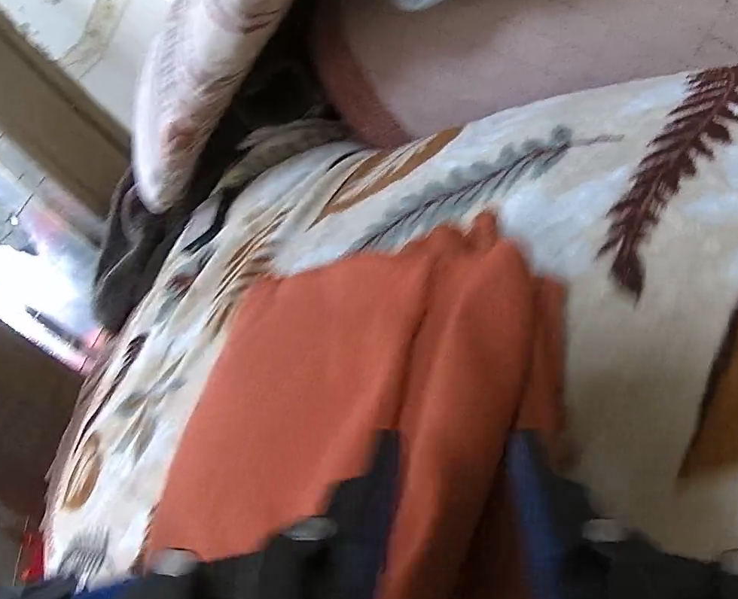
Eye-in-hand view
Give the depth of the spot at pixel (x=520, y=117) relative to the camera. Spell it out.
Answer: thirty-three centimetres
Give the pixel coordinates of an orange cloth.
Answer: (x=325, y=369)
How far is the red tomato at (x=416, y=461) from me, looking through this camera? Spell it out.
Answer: no red tomato in view
